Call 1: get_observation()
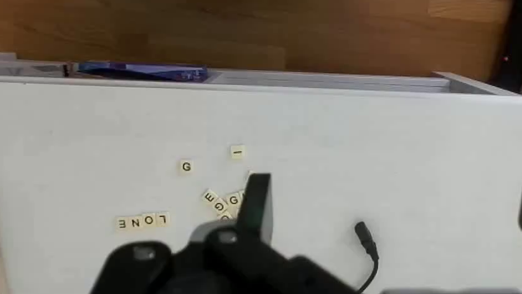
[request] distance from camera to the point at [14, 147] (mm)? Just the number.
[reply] 675
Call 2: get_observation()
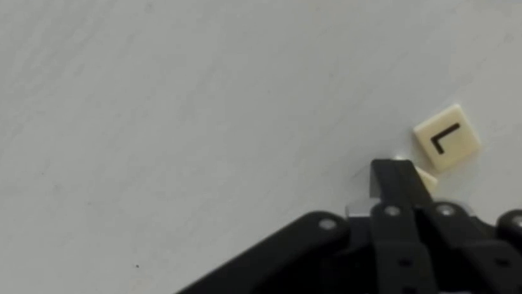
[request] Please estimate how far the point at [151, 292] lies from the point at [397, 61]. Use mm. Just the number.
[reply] 136
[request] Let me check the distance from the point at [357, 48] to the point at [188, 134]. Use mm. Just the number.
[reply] 70
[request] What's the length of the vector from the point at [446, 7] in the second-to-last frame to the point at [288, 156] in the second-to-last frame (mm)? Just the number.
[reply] 781
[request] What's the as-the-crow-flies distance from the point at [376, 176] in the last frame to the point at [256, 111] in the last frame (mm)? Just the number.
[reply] 50
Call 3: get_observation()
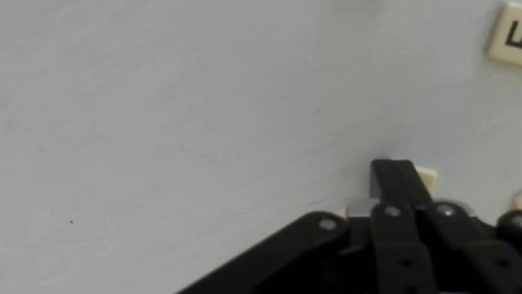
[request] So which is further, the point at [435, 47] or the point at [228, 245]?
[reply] point at [228, 245]
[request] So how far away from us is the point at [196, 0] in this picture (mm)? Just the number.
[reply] 157
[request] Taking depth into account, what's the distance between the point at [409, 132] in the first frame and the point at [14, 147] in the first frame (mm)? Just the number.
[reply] 540
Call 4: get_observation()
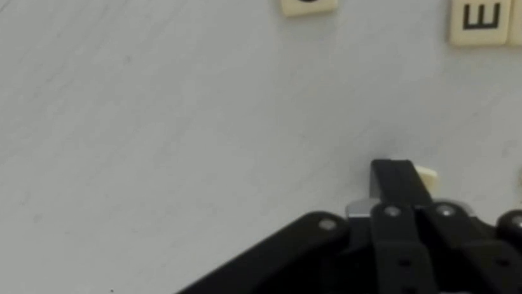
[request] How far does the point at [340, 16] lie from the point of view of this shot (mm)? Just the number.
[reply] 152
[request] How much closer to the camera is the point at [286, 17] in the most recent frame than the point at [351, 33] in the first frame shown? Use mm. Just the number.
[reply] 1066
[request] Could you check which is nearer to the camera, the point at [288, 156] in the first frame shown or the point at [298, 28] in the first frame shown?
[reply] point at [288, 156] in the first frame shown
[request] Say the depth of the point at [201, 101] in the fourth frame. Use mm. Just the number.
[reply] 172
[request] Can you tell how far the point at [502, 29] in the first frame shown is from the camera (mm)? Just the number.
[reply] 1168
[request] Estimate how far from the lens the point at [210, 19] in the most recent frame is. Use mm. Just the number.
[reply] 160
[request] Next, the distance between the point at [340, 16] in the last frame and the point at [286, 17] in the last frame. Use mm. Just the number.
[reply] 18
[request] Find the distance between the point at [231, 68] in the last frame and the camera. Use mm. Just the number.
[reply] 165
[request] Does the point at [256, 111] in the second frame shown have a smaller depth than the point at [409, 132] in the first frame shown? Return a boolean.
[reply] true
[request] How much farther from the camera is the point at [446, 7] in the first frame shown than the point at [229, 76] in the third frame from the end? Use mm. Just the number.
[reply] 1000
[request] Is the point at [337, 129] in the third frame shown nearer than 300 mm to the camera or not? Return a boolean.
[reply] true
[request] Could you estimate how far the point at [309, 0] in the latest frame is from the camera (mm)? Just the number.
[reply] 149
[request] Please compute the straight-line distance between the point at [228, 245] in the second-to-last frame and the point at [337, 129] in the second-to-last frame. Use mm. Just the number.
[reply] 66
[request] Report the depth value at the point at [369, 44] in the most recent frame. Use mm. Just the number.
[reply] 154
